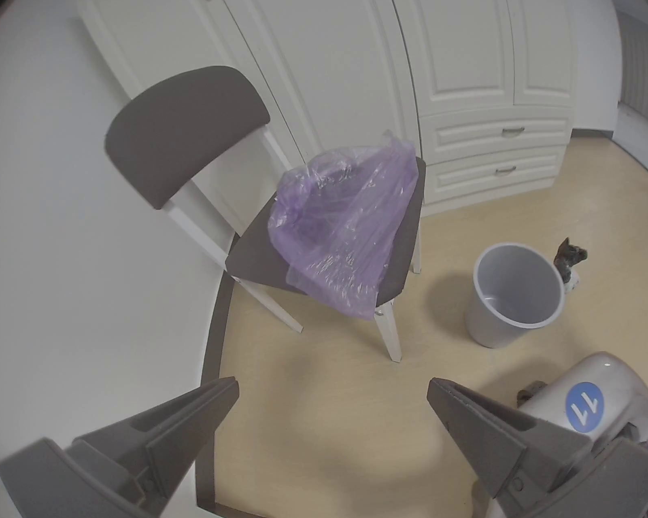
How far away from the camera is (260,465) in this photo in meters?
0.478

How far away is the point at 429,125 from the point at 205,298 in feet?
3.637

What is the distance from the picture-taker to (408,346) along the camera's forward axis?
58.4 centimetres

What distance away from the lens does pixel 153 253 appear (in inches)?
26.07

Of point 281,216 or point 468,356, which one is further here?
point 468,356

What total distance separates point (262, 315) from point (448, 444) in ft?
2.700

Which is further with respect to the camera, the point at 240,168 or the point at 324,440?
the point at 240,168

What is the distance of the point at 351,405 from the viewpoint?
531 millimetres

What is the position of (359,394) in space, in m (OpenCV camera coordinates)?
(0.105, 0.403, 0.545)

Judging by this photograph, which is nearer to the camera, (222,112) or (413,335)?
(222,112)

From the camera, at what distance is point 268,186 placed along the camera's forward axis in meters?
0.737

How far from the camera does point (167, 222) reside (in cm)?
75.6

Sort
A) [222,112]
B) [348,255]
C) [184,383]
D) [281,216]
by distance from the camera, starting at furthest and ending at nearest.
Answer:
[184,383], [222,112], [281,216], [348,255]

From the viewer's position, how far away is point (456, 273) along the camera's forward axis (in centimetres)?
67.5

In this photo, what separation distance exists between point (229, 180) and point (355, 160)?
0.502 m

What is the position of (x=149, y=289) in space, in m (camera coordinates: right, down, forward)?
(-0.616, 0.096, 0.608)

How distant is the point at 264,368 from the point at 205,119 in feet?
2.575

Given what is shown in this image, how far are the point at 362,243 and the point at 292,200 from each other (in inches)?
7.38

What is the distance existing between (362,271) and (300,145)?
22.46 inches

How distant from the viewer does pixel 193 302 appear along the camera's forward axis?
2.588 feet

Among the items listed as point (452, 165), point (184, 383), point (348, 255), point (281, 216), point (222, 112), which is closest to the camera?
point (348, 255)

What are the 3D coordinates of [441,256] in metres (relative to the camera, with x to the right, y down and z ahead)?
(0.453, -0.017, 0.742)

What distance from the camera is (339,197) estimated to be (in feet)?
1.215
